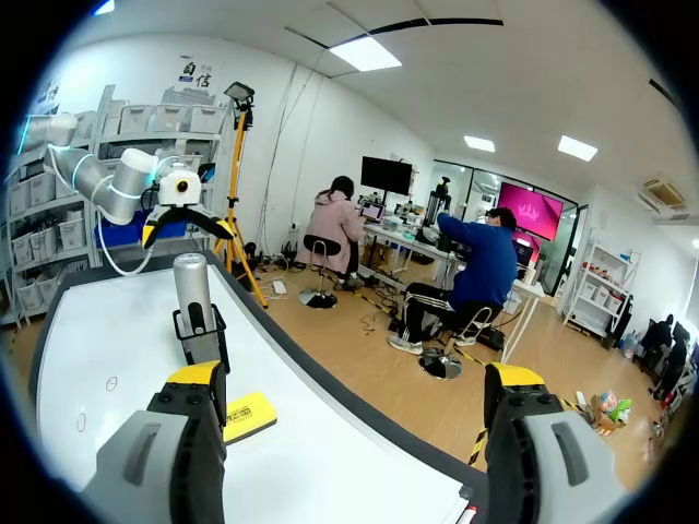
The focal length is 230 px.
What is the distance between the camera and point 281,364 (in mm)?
368

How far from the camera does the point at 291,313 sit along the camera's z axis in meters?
1.870

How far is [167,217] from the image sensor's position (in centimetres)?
30.8

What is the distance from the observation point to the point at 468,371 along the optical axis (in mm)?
1505

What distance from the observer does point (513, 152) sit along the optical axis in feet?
10.804

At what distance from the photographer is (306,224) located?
313.4 centimetres

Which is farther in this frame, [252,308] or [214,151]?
[214,151]

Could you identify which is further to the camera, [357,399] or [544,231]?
[544,231]

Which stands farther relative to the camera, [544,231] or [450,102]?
[450,102]

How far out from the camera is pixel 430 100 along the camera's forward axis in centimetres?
261.9

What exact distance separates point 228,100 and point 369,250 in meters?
2.642

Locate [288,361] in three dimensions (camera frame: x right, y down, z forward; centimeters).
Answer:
(-11.9, 17.0, 37.8)

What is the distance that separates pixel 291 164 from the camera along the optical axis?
2.625 metres

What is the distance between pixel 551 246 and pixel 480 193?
2.150m

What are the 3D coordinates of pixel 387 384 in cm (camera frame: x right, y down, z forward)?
(20.2, 74.5, 131.9)

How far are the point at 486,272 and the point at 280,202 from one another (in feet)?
8.025

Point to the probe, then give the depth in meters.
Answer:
(191, 293), 0.257 meters

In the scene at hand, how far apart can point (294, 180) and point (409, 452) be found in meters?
2.987
